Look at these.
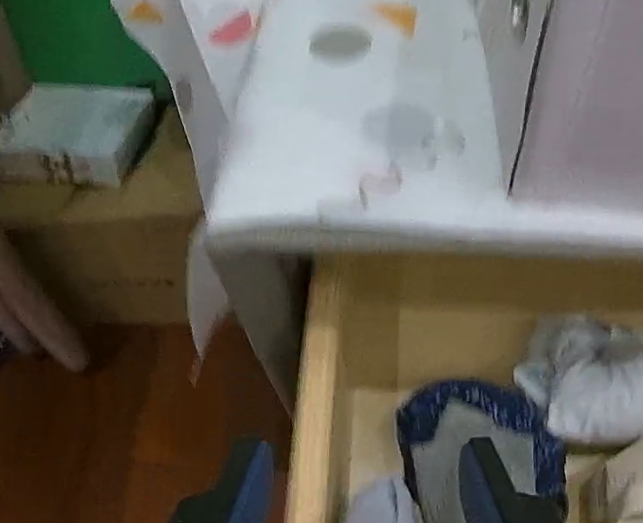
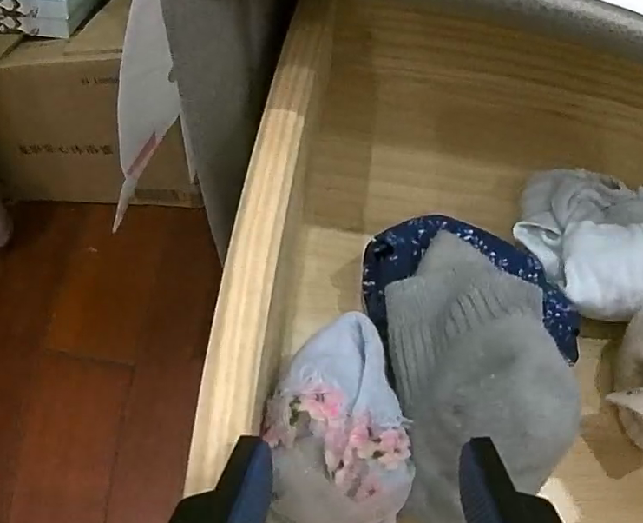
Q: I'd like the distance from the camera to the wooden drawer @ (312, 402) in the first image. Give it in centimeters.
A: 23.3
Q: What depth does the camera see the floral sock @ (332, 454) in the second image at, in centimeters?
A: 14.4
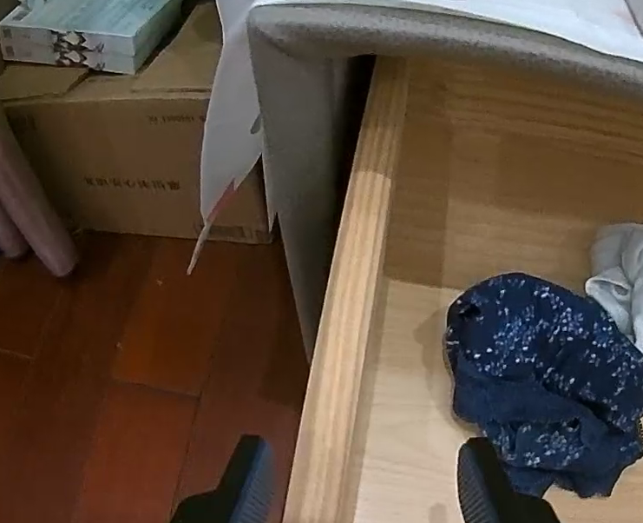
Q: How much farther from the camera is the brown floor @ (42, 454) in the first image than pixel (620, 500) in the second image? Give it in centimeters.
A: 45.0
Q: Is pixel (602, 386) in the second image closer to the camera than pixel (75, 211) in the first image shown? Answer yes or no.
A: yes
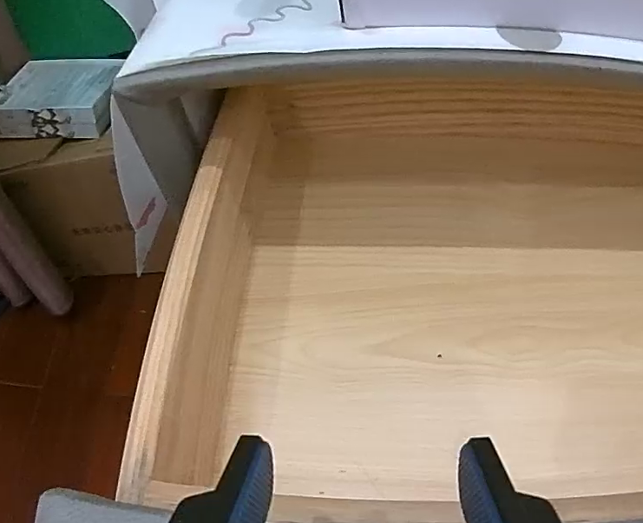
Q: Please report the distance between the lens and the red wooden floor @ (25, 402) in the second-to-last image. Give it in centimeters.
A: 57.2
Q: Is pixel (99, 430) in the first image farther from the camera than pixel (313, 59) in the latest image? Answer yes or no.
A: yes
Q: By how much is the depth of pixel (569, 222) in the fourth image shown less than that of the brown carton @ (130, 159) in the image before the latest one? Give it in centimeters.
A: 21.3
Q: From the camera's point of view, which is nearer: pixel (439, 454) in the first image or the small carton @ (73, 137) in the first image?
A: pixel (439, 454) in the first image
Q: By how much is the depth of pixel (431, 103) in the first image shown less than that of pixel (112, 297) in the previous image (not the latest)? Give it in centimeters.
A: 40.5
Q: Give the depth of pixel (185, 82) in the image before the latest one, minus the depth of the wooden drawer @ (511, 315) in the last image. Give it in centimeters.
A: 18.1
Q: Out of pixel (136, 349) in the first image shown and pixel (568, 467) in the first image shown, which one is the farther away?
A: pixel (136, 349) in the first image shown
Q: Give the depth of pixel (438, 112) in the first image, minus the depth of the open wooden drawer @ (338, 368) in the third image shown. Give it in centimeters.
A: 7.3
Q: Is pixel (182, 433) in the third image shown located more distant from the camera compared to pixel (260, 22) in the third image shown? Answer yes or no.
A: yes
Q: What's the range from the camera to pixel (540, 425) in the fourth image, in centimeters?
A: 26.2
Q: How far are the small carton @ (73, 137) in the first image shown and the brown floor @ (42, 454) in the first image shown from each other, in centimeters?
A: 43.2
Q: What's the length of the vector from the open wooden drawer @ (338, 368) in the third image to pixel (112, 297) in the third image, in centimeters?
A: 55.3
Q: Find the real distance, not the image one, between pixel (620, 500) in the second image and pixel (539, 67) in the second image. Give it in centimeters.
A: 23.4
